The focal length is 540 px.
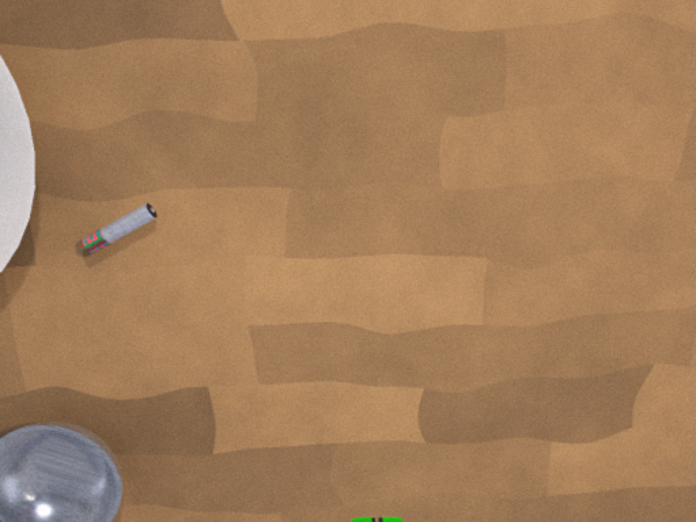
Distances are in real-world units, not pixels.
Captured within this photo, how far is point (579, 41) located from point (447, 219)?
0.400 feet

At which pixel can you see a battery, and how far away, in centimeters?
(120,227), 30.9 centimeters

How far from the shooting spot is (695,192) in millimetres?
323

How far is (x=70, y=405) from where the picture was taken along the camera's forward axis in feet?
1.142

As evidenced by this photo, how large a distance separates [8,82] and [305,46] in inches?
6.11

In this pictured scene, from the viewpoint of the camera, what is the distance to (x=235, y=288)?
0.331m

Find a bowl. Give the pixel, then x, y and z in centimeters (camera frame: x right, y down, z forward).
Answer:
(57, 475), at (-19.2, 14.2, 35.6)

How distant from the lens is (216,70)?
11.75 inches

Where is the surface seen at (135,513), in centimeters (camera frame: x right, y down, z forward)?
(-14.6, 17.3, 37.0)

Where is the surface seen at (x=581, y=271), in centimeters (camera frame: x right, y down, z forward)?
(14.5, 0.6, 33.4)

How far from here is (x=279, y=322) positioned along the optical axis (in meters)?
0.337

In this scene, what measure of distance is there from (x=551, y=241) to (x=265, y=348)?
0.189m

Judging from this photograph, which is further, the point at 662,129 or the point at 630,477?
the point at 630,477

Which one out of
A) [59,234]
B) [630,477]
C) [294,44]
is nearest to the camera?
[294,44]

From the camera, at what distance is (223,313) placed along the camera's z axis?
0.335 metres

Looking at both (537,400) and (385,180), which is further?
(537,400)

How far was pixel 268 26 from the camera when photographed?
29.4 cm

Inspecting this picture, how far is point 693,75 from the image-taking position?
1.003 feet

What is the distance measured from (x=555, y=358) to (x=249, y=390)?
199mm
